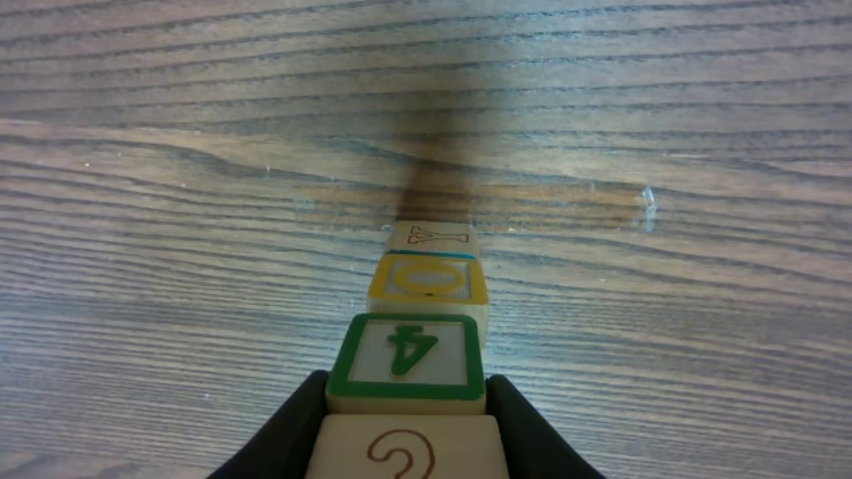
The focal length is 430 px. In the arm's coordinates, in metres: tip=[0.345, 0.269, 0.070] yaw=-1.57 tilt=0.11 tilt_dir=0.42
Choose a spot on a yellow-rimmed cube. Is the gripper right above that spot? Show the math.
Yellow-rimmed cube: pixel (424, 285)
Where the gripper would land: (431, 265)
Error right in the picture ~ -0.001 m
Error up in the picture ~ 0.014 m, ignoring height (the point only appears below the landing spot because of the viewpoint)
Picture right, in the arm's axes = (cos(yaw), sin(yaw)) = (cos(-1.57), sin(-1.57)) = (0.001, -1.000)
Picture up, in the arm's axes = (-sin(yaw), cos(yaw)) = (1.000, 0.001)
Move = error right * picture right + error up * picture up = -0.001 * (0.001, -1.000) + 0.014 * (1.000, 0.001) = (0.014, 0.001) m
Target = tip + move = (0.345, 0.269) + (0.014, 0.001) = (0.359, 0.270) m
Distance to move = sqrt(0.014**2 + 0.001**2) = 0.014 m
Lined up (within 0.02 m)? 0.014 < 0.02, so yes
